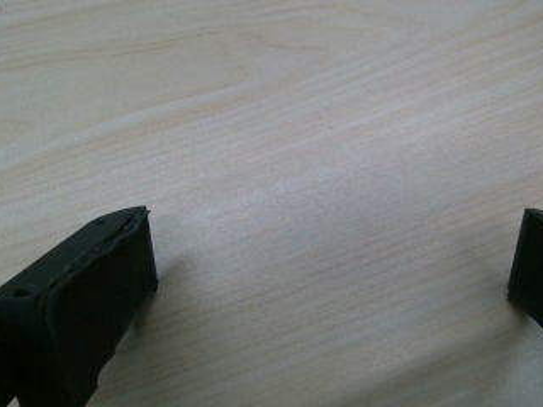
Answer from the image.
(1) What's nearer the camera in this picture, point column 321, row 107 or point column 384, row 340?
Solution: Point column 384, row 340
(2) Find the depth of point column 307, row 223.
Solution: About 108 mm
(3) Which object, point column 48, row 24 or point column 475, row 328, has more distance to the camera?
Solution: Point column 48, row 24
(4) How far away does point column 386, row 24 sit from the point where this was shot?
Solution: About 142 mm
